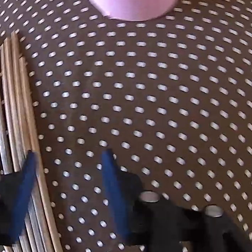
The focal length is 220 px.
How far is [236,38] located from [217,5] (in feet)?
0.113

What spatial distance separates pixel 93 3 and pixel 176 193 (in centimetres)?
17.3

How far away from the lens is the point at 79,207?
0.522 feet

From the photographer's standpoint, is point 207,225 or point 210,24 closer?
point 207,225

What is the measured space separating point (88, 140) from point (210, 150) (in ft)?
0.307

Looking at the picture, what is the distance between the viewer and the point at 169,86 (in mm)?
164

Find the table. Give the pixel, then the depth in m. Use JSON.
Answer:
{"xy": [193, 112], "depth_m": 0.161}

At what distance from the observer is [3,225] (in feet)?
0.217

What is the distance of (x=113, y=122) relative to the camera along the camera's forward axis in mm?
164

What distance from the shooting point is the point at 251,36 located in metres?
0.164

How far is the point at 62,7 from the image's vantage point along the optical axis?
0.175 metres

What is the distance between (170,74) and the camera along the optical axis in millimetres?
165

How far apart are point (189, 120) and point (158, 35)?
7.2 cm

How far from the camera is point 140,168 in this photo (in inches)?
6.29

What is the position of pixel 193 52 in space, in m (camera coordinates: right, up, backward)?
(0.057, 0.057, -0.165)

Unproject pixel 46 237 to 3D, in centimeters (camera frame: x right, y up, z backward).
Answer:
(-5.8, -9.2, -15.4)
